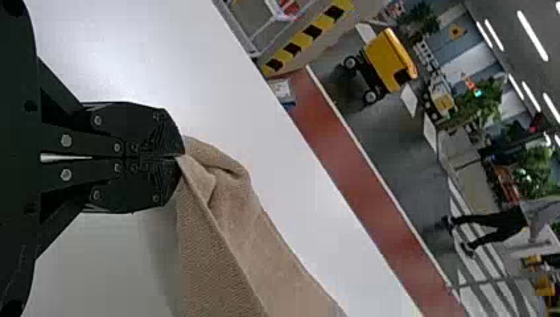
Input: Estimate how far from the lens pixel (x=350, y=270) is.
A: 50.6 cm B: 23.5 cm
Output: A
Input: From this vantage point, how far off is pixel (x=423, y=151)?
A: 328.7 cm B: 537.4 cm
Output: B
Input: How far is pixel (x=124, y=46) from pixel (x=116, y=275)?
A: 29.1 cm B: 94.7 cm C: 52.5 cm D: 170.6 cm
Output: A
